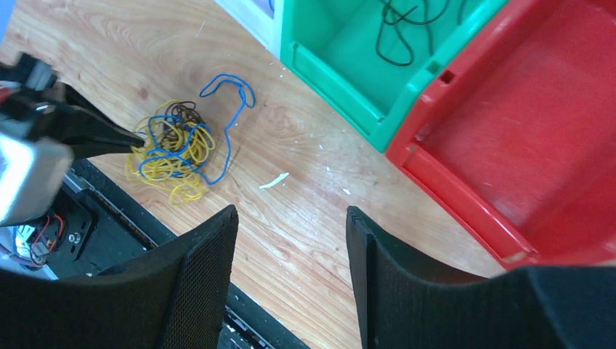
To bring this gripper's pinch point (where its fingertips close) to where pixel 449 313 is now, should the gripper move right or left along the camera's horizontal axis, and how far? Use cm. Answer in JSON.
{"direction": "right", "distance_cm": 2.9}

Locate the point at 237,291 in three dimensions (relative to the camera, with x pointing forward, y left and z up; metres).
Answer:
(0.316, 0.068, -0.120)

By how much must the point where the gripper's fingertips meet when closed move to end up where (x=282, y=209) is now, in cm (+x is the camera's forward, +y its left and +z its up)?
(14.5, 1.5, -1.5)

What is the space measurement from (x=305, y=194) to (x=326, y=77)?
105mm

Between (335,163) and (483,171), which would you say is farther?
(335,163)

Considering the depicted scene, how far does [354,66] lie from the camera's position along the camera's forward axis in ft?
0.889

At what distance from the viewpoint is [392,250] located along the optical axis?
0.297 ft

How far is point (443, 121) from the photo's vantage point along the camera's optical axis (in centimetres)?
24.0

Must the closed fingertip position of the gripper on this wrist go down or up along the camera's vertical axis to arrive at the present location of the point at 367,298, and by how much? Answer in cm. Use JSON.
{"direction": "down", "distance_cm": 2.0}

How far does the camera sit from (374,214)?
0.858 feet

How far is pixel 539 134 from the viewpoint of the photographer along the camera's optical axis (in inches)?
8.62

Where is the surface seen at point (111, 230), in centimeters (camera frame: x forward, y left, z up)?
(38.4, 24.0, -7.1)

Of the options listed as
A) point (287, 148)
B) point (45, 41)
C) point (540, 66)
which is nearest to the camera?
point (540, 66)

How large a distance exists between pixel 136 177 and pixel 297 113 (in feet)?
0.710

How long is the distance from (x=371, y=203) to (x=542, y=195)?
0.120 m

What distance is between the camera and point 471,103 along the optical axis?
23.6cm

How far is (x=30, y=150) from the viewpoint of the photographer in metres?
0.136

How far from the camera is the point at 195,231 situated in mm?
108

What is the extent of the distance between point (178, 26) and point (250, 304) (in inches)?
12.53

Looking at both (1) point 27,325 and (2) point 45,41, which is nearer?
(1) point 27,325

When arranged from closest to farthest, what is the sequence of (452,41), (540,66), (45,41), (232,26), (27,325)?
(27,325) < (452,41) < (540,66) < (232,26) < (45,41)

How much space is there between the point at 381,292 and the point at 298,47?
211 millimetres

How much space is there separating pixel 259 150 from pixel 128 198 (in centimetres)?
19.6

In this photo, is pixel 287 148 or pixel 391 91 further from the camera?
pixel 287 148

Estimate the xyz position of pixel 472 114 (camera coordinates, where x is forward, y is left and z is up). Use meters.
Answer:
(0.235, -0.127, 0.044)

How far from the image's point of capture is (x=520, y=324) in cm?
3.5

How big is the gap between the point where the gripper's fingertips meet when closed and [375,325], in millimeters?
70
